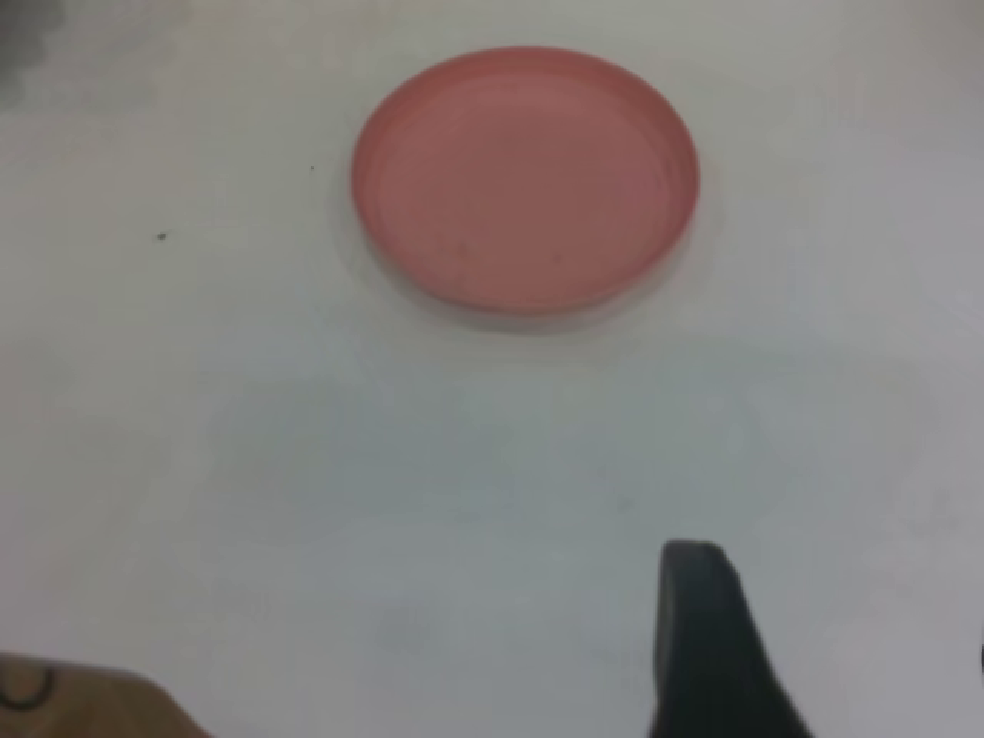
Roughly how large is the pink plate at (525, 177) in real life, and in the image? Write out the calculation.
Actual span ≈ 20.3 cm
Edges: (352, 180), (697, 180)
Span in the image = 697 − 352 = 345 px
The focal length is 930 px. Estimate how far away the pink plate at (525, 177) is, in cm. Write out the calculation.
Distance from the camera = focal length × actual span / span in the image = 930 × 20.3 / 345 = 54.7 cm
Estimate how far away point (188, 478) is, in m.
0.474
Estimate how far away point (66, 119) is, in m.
0.607
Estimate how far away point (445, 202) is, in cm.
55.7
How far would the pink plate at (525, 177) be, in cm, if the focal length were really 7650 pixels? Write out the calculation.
Distance from the camera = focal length × actual span / span in the image = 7650 × 20.3 / 345 = 450.1 cm
